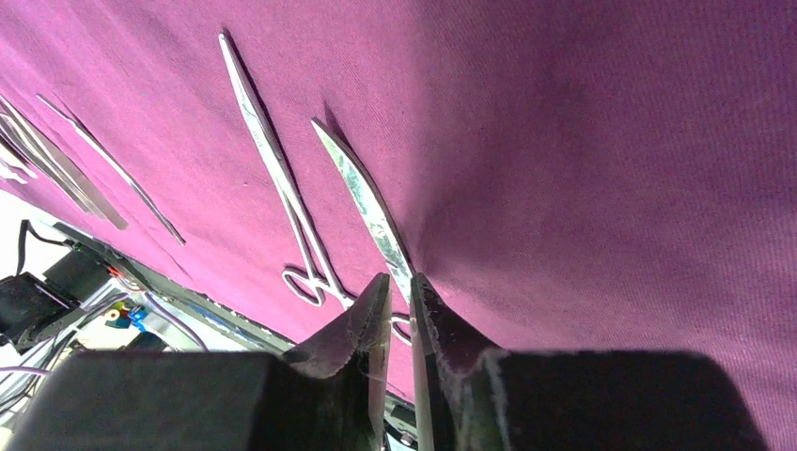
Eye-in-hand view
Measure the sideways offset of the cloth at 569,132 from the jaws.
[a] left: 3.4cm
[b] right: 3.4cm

b

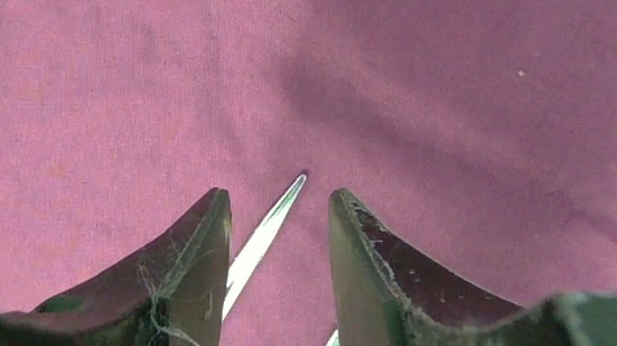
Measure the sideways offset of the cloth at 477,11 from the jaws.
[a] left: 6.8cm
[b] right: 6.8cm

b

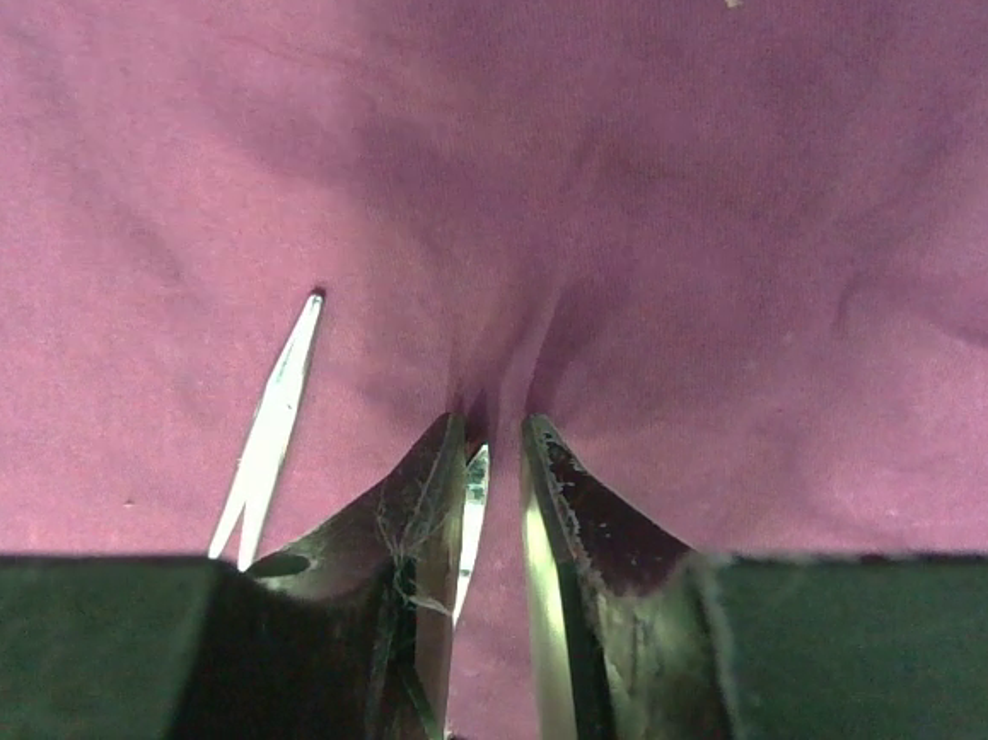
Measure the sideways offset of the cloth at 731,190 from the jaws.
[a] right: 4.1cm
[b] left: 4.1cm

a

